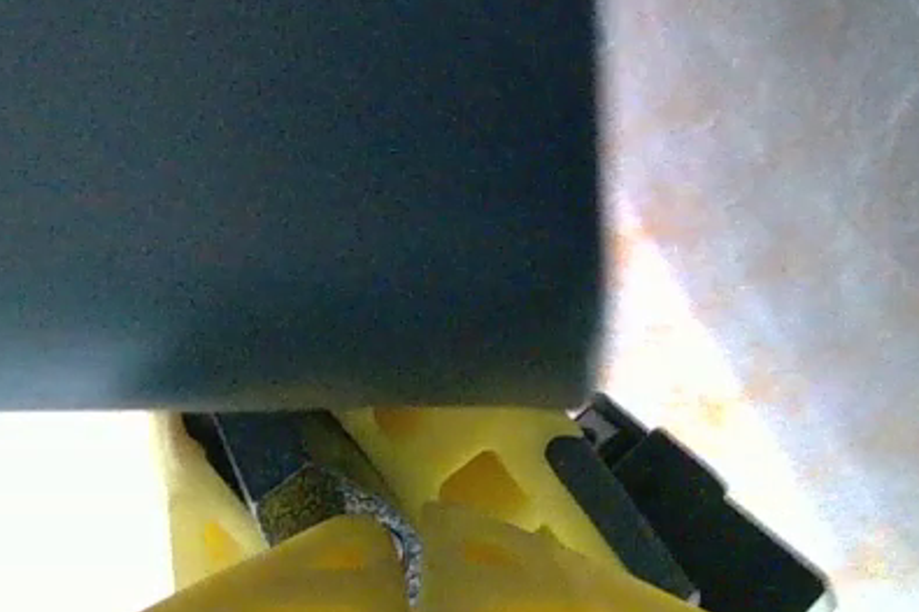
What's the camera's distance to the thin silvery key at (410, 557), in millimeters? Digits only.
82
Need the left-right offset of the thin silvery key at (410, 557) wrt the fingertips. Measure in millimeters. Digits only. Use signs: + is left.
+1
